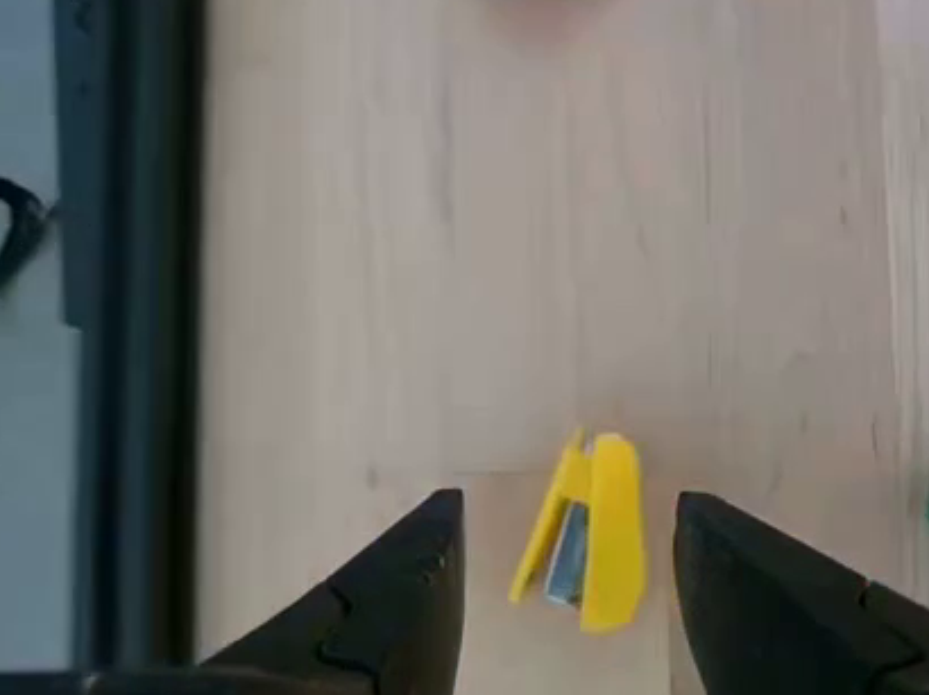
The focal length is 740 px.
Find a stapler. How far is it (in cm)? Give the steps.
Pixel: (587, 521)
Opposite edges: (570, 606), (631, 445)
Span in the image = sqrt((631 - 570)**2 + (606 - 445)**2) = 172 px
Actual span ~ 3.4 cm
Distance = focal length * actual span / span in the image = 740 * 3.4 / 172 = 14.6 cm
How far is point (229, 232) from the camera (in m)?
0.173
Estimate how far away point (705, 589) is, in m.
0.092
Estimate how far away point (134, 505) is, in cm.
16.4
